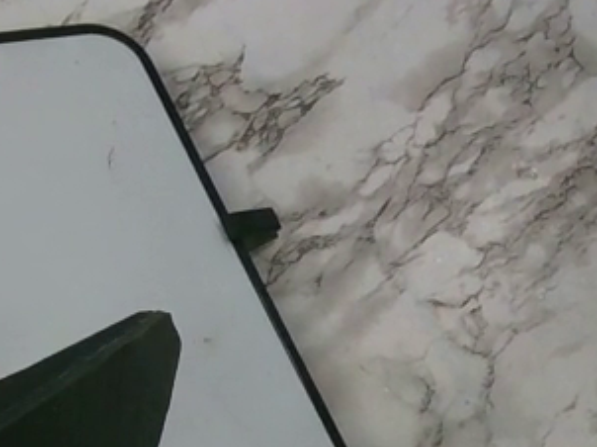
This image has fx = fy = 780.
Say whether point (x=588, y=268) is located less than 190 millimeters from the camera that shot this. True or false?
false

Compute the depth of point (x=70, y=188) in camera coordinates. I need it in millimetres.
365 millimeters

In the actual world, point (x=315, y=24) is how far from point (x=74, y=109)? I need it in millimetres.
145 millimeters

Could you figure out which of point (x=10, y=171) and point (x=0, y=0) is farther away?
point (x=0, y=0)

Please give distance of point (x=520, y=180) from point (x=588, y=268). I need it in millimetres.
61 millimeters

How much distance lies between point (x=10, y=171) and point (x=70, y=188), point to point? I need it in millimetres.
25 millimeters

